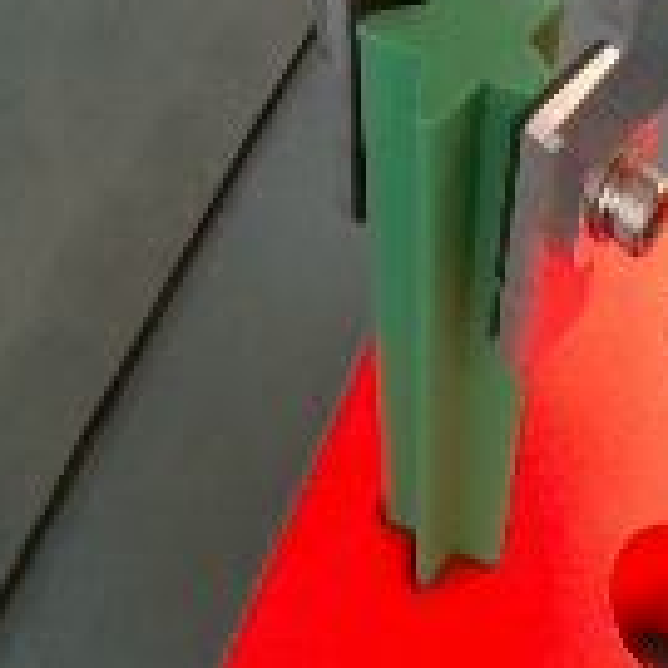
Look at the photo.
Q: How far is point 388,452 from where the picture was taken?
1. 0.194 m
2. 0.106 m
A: 1
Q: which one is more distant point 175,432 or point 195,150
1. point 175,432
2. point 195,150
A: 2
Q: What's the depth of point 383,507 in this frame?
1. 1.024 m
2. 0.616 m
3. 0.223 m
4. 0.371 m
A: 3
